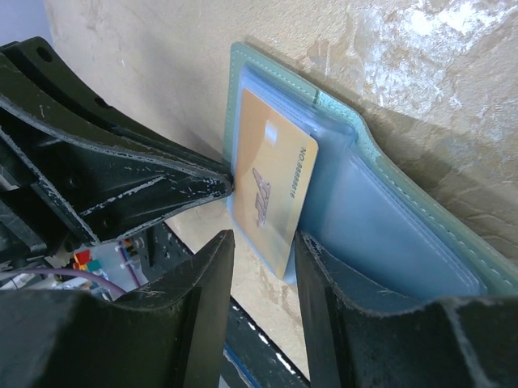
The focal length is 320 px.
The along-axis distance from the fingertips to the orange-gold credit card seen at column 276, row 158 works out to twenty-five millimetres.
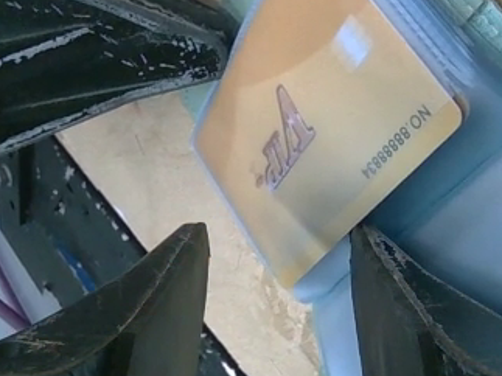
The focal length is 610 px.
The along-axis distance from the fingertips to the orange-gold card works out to fifteen millimetres.
